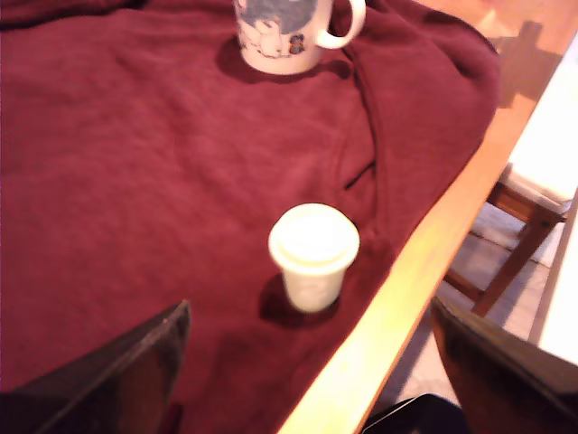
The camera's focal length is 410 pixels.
Along the viewing direction, how far away is the chair located at (x=528, y=208)?
Roughly 27.1 inches.

By what amount is the white coffee cup located at (x=287, y=34) deeper than the table located at (x=135, y=172)?
Roughly 2.3 inches.

In this image, is the pale cream coffee capsule located at (x=313, y=256) over 3 inches away from the camera?
Yes.

How far is pixel (x=130, y=312) from me, looking through this camera?
Roughly 7.3 inches.

camera to pixel (x=228, y=279) distance pls
Roughly 7.8 inches.

What is the distance between the camera and pixel (x=138, y=321)?
Roughly 7.2 inches.

Along the viewing direction, how far away is pixel (x=426, y=177)?
Roughly 9.2 inches.

Depth reading at pixel (x=183, y=316)?
Roughly 4.9 inches.

